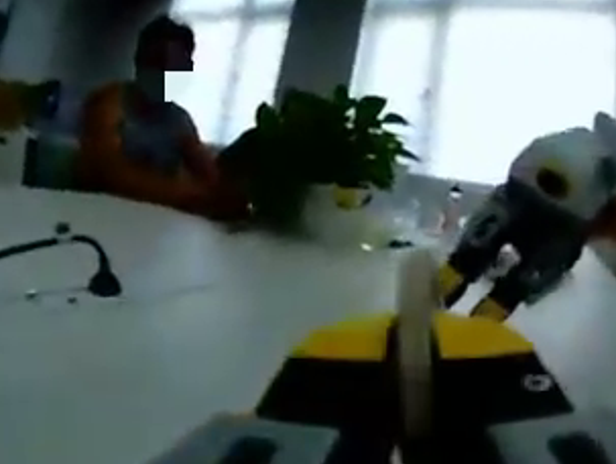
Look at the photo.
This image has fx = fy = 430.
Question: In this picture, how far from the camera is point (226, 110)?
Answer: Maybe 133.5 in.

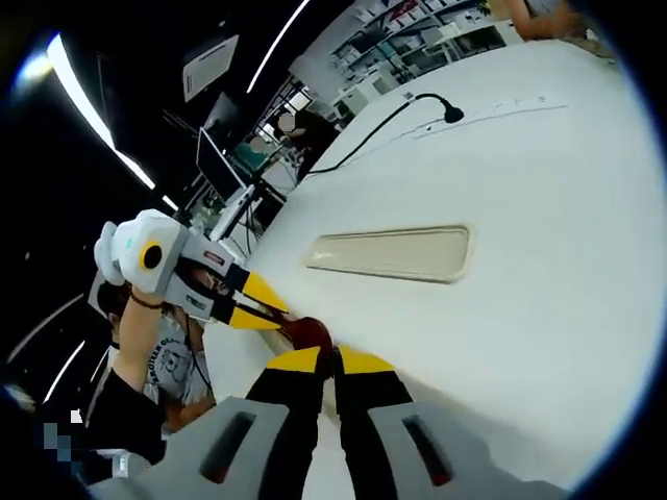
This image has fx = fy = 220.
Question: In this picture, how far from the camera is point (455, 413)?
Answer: Maybe 3.5 in.

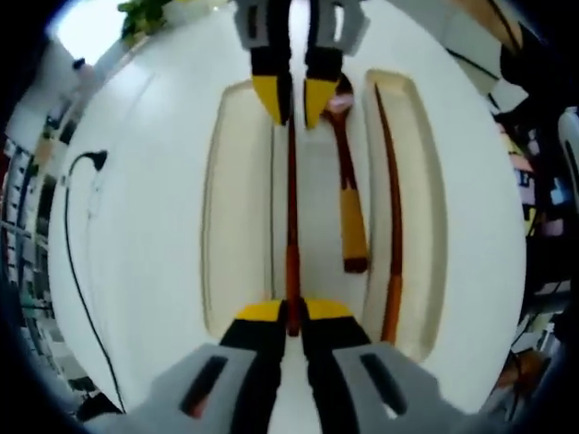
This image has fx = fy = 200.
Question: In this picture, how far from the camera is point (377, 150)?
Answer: Maybe 5.2 in.

